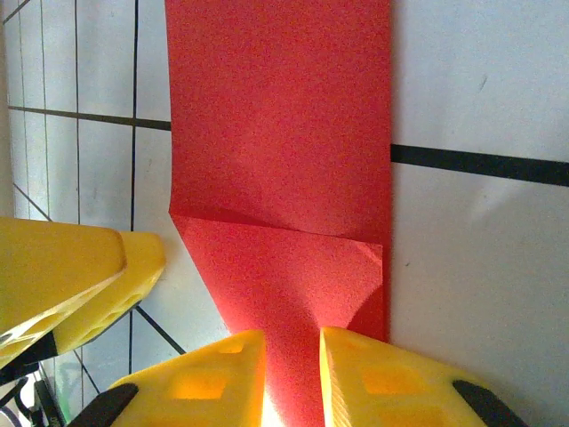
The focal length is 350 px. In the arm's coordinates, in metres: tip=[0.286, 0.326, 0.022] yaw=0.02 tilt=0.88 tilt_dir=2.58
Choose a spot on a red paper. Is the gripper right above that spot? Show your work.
Red paper: at (279, 84)
Spot straight below the gripper: (314, 337)
Gap right in the image ≈ -0.010 m
Gap up in the image ≈ 0.074 m
Image right, in the arm's axes = (cos(yaw), sin(yaw)) = (cos(0.02), sin(0.02)) = (1.000, 0.020)
Image up, in the arm's axes = (-sin(yaw), cos(yaw)) = (-0.020, 1.000)
Move = gap right · image right + gap up · image up = -0.010 · (1.000, 0.020) + 0.074 · (-0.020, 1.000) = (-0.011, 0.074) m
Target = tip + move = (0.286, 0.326) + (-0.011, 0.074) = (0.275, 0.400) m
Distance to move = √((-0.011)² + 0.074²) = 0.075 m
Lined up (within 0.02 m)? 0.075 ≥ 0.02, so no
